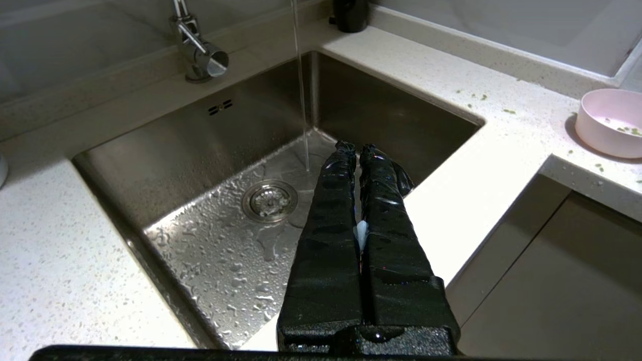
Input: How far into the scene is the surface at (329, 79), counting from the camera? Round it.
Output: 76 centimetres
Input: Say which is more distant from the camera: the surface at (577, 159) or the surface at (118, 178).
Output: The surface at (118, 178)
Input: does the surface at (566, 106) exceed 80 centimetres in distance from the camera
Yes or no?
Output: No
Input: Find the depth of the surface at (566, 72). Round it.
Output: 57 centimetres
